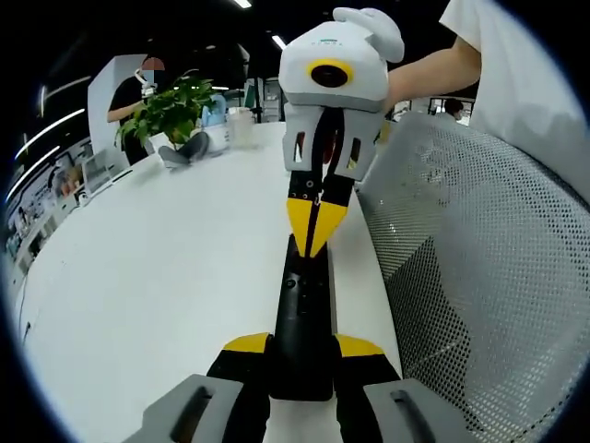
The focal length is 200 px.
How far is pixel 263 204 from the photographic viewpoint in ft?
0.89

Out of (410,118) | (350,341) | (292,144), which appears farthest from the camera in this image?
(410,118)

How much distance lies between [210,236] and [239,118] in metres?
0.46

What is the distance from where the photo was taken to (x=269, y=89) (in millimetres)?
4901

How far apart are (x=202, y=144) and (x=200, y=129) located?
0.216ft

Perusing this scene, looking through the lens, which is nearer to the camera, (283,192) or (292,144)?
(292,144)

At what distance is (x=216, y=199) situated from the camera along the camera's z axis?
0.948 ft

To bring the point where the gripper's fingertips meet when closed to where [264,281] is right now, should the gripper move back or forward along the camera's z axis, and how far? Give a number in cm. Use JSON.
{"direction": "forward", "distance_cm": 4.2}

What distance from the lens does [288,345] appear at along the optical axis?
99 mm

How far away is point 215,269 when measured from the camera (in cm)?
17.4

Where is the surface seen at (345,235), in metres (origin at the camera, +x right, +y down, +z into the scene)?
(0.043, -0.005, 0.217)

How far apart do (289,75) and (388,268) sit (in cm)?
22.6

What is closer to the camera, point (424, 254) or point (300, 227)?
point (300, 227)

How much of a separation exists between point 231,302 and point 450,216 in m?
0.23

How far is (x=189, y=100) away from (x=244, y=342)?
0.66 m

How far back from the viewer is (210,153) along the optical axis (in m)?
0.54

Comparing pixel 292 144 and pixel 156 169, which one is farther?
pixel 156 169

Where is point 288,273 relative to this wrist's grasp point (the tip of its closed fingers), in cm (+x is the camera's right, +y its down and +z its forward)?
(-1.2, -2.4, 2.5)

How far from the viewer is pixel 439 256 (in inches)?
6.84

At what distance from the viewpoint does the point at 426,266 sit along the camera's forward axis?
0.606 ft

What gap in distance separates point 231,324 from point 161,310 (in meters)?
0.07

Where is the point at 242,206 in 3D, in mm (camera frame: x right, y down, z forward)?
(-92, -49, 268)

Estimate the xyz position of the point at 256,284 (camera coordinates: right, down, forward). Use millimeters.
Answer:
(-43, 39, 163)

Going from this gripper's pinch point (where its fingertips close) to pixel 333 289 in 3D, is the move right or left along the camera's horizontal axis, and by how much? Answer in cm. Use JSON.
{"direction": "right", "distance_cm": 2.5}

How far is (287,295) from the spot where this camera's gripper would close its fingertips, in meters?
0.02

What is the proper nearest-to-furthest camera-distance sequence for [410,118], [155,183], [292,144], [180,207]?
[292,144]
[410,118]
[180,207]
[155,183]

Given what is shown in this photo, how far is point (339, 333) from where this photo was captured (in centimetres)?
12.9
